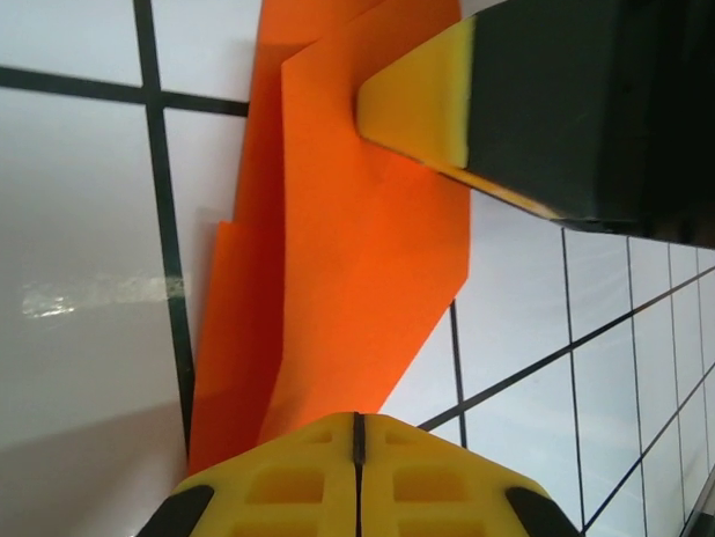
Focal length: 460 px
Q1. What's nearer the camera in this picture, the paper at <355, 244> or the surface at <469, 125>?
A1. The surface at <469, 125>

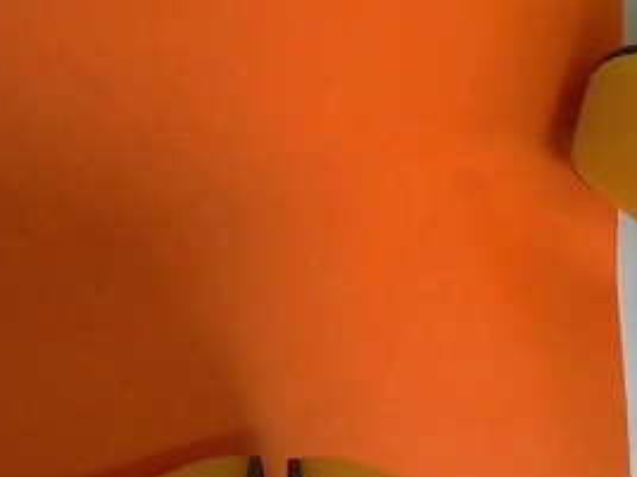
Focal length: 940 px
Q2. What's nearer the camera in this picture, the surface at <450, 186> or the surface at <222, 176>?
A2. The surface at <222, 176>

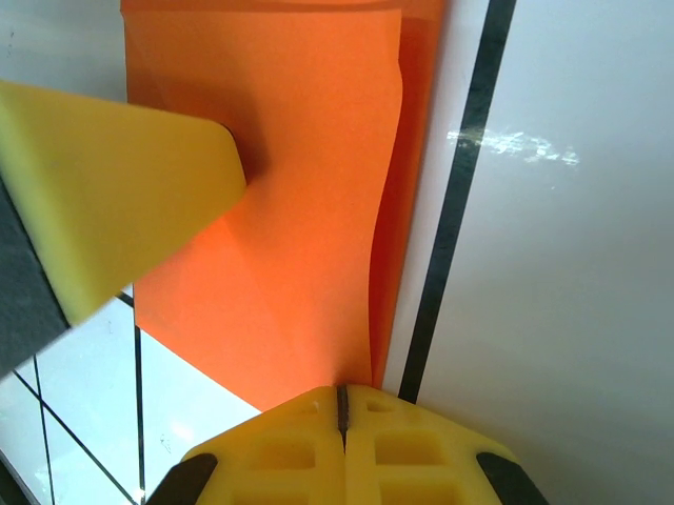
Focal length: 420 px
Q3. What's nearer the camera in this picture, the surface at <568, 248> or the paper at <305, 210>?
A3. The surface at <568, 248>

